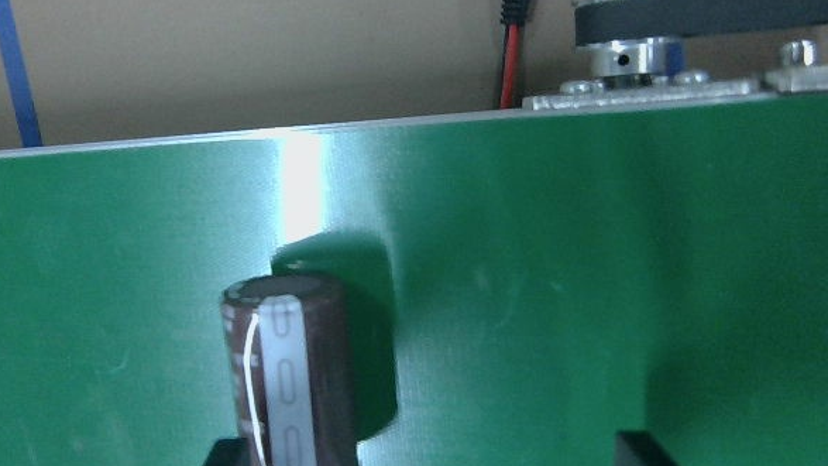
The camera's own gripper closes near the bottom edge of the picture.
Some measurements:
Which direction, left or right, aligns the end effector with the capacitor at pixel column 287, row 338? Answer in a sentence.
To center on the capacitor at pixel column 287, row 338, the arm must translate left.

